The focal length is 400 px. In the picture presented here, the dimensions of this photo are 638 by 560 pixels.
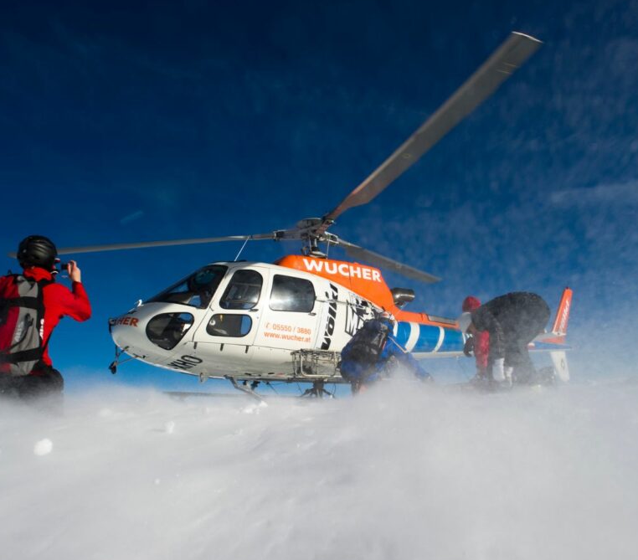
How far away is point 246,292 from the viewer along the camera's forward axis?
6532mm

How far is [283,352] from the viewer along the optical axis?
664 centimetres

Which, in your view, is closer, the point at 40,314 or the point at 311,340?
the point at 40,314

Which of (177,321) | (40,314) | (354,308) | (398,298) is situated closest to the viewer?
(40,314)

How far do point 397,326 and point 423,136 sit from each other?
14.6 ft

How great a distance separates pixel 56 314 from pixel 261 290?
12.4 feet

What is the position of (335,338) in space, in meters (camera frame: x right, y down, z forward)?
(0.29, 1.05, 7.09)

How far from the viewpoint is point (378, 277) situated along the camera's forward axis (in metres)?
8.49

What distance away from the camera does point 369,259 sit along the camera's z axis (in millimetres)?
8599

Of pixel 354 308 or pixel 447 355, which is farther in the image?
pixel 447 355

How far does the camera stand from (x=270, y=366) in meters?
6.68

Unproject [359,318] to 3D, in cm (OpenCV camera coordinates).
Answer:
(77, 74, 753)

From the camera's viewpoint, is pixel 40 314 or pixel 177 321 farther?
pixel 177 321

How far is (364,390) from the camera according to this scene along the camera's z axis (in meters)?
4.23

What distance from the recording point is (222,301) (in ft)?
20.7

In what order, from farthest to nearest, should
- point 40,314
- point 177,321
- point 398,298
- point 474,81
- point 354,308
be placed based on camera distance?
point 398,298 → point 354,308 → point 177,321 → point 474,81 → point 40,314

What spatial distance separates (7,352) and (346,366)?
3.42 m

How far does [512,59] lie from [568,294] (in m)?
10.5

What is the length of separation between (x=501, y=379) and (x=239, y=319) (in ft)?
12.9

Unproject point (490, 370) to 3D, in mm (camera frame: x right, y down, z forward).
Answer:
(2312, 1224, 5318)

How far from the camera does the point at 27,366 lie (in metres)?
2.75

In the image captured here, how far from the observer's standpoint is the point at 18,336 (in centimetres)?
272

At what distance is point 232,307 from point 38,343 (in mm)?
3616
